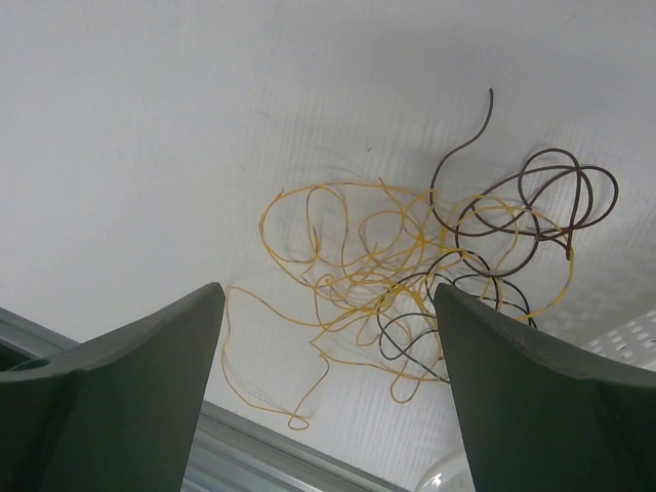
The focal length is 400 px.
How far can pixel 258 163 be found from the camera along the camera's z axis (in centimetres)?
31.1

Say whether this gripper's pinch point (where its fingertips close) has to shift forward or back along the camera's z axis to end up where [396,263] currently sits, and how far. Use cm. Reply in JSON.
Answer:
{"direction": "forward", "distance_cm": 14.4}

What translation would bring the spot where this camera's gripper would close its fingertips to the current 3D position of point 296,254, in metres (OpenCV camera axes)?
(-0.025, -0.008, 0.169)

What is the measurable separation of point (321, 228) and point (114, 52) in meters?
0.229

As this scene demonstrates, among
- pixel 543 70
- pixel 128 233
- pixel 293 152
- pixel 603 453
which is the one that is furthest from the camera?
pixel 128 233

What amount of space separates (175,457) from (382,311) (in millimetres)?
218

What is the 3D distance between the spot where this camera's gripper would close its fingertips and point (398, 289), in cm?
15.9

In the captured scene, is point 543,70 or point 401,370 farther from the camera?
point 401,370

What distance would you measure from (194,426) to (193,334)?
29mm

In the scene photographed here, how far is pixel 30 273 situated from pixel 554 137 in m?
0.504

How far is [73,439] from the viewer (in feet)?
0.211

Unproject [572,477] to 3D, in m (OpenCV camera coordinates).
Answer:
(0.043, 0.041, 0.069)

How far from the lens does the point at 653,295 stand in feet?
0.800

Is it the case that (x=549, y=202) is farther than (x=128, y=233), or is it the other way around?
(x=128, y=233)

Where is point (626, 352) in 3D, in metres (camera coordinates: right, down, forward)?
(0.157, 0.058, 0.207)

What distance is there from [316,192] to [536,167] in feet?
0.492

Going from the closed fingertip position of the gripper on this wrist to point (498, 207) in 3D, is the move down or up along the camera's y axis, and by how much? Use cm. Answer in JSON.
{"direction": "up", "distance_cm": 4.0}

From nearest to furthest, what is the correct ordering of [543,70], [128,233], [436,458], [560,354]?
[560,354] < [543,70] < [436,458] < [128,233]

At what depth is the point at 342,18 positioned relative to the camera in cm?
27.3

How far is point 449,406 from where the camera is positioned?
0.311m

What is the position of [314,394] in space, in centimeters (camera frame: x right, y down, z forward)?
(-1.3, 13.1, 34.4)

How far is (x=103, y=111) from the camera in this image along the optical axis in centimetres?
34.7

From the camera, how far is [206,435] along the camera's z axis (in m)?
0.392

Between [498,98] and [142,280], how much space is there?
1.095 ft

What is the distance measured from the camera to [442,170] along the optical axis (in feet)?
0.887

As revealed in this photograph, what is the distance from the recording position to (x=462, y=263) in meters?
0.278
